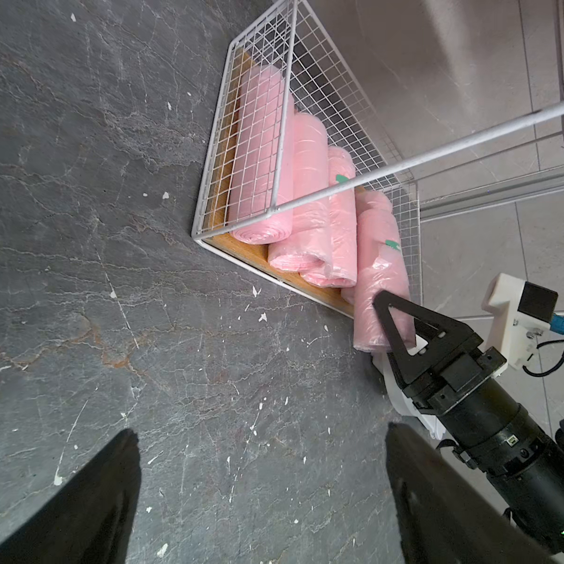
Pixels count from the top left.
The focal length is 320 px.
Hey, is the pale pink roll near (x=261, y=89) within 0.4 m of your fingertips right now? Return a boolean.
True
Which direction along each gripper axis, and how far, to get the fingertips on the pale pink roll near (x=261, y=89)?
Left 0.003 m, up 0.095 m, forward 0.233 m
